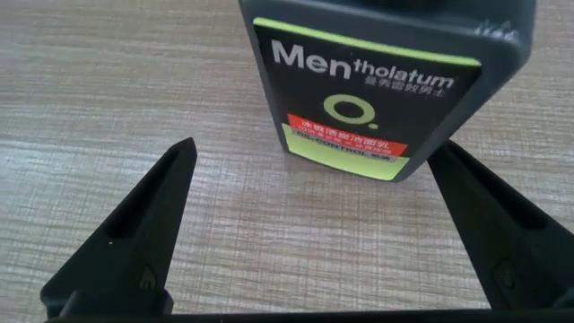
Which one is more in the foreground, pixel (234, 22) or pixel (491, 223)? Answer in a sentence.

Of pixel (491, 223) and pixel (234, 22), the one nearer the lens is pixel (491, 223).

Which one is more in the foreground, pixel (191, 167) or pixel (547, 296)? Answer in a sentence.

Of pixel (547, 296) and pixel (191, 167), the one nearer the lens is pixel (547, 296).

Which one is more in the foreground, pixel (525, 134) or pixel (490, 228)? Answer in a sentence.

Of pixel (490, 228) and pixel (525, 134), the one nearer the lens is pixel (490, 228).

Not the pixel distance, the real one: how far is pixel (234, 22) from pixel (547, 296)? Answer in a sentence.

The 3D distance between pixel (234, 22) and pixel (547, 296) comes to 19.3 cm.

I'd like the distance from the camera to pixel (261, 41). Answer in a sentence.

From the viewpoint of this photo, pixel (261, 41) is 7.6 cm away.

Distance from pixel (191, 167) to pixel (490, 228)? Answer in a sentence.

In the real scene, pixel (490, 228) and pixel (191, 167) are separated by 10.2 cm, point to point.

